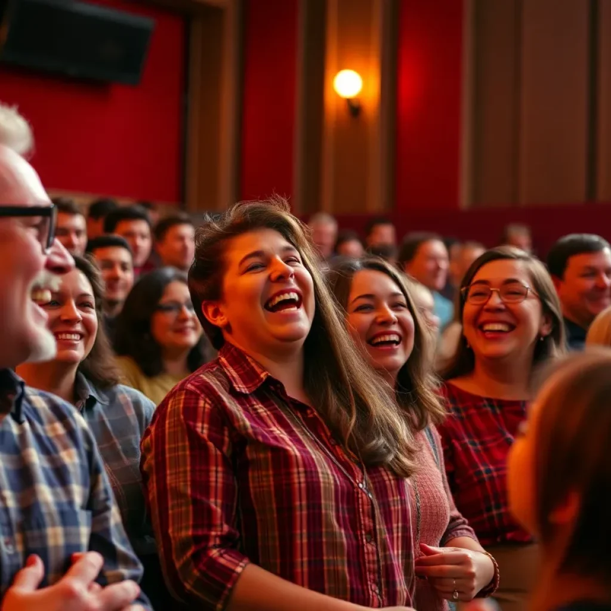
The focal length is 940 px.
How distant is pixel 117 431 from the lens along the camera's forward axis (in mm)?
2027

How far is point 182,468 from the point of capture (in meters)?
1.64

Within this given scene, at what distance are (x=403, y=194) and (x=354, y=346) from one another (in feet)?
18.5

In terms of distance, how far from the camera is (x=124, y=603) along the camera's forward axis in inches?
52.5

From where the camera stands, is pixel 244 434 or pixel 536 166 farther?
pixel 536 166

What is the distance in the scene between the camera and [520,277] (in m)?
2.60

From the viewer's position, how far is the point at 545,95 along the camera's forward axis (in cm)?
676

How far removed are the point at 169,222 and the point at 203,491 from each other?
339cm

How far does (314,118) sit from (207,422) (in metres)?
6.71

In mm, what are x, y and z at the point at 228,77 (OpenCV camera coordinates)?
(-700, -2061, 8500)

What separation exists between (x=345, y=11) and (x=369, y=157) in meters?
1.25

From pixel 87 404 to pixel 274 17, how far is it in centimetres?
680

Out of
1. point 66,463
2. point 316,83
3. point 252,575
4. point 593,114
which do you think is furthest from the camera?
point 316,83

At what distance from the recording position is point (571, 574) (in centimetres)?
111

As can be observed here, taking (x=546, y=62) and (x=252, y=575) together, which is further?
(x=546, y=62)

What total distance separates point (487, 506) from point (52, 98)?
649 centimetres

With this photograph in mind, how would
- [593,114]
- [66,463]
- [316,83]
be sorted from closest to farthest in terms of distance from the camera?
[66,463], [593,114], [316,83]

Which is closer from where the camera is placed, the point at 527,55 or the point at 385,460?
the point at 385,460

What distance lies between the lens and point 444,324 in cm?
492

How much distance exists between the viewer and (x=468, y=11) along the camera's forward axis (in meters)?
7.08

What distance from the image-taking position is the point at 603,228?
5.82m

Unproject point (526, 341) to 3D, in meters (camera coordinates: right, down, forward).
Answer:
(0.61, 0.10, 2.58)

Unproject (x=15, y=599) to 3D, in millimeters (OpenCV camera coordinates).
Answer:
(-375, 380, 1214)
